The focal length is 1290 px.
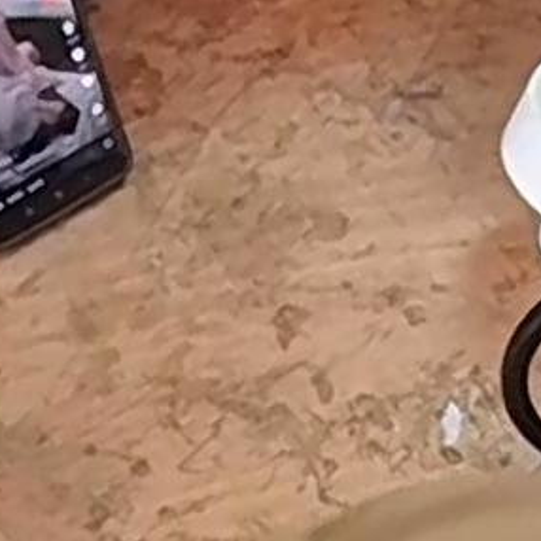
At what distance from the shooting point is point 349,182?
55.4 cm

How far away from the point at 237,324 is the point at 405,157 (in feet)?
0.392

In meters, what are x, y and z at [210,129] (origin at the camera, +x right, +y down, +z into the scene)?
(-0.027, -0.062, 0.577)

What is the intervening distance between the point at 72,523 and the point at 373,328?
0.140 meters

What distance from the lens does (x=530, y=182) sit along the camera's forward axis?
1.617 feet

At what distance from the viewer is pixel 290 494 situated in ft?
1.463

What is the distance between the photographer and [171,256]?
0.525 metres

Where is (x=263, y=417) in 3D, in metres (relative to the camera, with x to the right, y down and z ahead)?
(-0.002, 0.054, 0.469)

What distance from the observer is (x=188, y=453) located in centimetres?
45.8

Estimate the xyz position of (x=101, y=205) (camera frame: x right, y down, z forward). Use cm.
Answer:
(-7.2, -2.8, 54.5)

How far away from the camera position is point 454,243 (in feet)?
1.742

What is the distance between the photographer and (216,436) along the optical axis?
0.463m

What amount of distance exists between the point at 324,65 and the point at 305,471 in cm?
22.8

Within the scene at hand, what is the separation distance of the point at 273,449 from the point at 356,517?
0.065m

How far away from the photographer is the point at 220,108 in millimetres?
587

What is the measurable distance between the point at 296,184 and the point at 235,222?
3.4cm

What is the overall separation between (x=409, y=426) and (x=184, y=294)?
0.348 ft

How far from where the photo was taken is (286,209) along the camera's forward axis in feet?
1.787
